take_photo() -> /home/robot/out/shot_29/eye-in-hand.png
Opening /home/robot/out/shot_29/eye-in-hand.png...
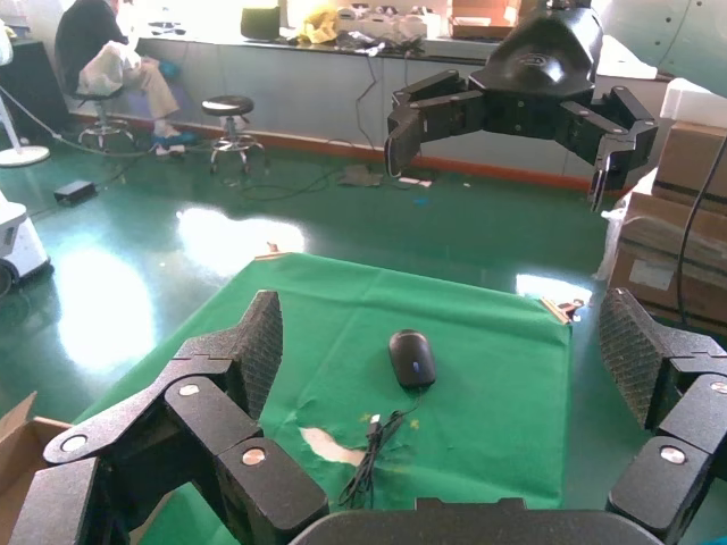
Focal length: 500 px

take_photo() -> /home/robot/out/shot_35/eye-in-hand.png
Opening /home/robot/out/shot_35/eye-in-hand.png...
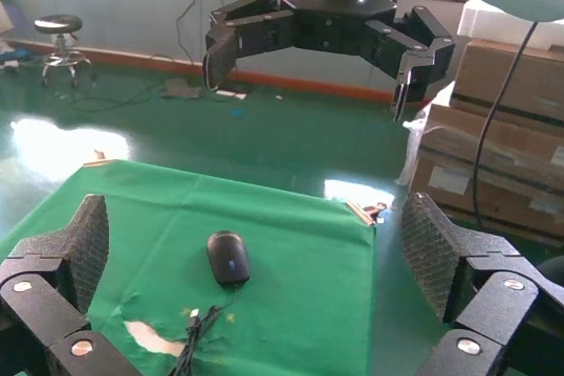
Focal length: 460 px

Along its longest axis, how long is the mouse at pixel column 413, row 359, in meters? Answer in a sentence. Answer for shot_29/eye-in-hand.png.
At its longest, the mouse at pixel column 413, row 359 measures roughly 0.086 meters.
